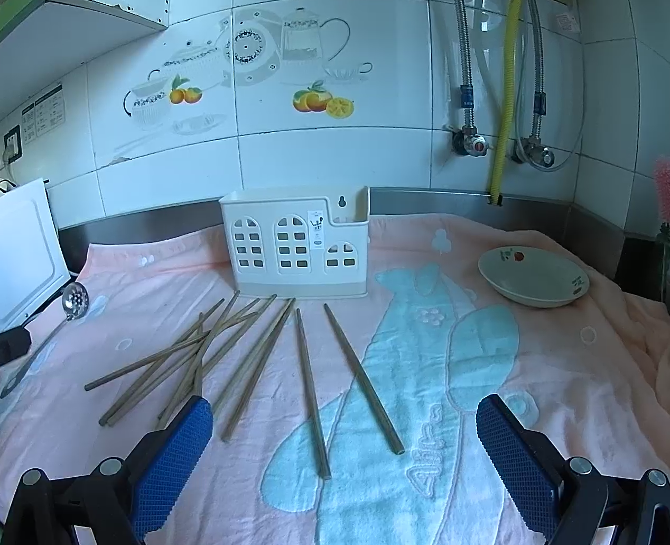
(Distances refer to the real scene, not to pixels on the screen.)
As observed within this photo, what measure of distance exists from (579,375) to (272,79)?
0.607 m

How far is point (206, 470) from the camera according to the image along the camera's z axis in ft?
0.699

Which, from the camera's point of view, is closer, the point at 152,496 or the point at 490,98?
the point at 152,496

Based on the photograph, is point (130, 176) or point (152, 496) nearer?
point (152, 496)

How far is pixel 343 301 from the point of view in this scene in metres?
0.439

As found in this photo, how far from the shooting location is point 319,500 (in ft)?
0.635

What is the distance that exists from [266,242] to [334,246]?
0.089 metres

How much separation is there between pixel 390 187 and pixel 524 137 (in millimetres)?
271

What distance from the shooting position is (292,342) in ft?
1.196

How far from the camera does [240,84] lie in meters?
0.475

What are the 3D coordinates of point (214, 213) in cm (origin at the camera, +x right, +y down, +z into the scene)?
(-21.6, -10.9, 55.3)

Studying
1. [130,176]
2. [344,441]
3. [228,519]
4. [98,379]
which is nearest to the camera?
[228,519]

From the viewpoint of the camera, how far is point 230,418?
263 millimetres

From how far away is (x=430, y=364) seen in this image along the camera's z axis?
32.0 cm

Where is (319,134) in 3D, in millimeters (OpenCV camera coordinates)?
(-26, -234, 517)

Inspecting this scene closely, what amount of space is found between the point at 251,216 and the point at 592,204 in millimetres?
614

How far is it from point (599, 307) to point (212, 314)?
1.777 ft

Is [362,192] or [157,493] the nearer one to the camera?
[157,493]

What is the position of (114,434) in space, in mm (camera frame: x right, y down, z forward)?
(-219, 150, 235)

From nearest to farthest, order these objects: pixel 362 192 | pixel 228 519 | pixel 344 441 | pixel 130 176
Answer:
pixel 228 519 < pixel 344 441 < pixel 362 192 < pixel 130 176

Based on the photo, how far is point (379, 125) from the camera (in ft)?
1.668

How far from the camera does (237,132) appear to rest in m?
0.514
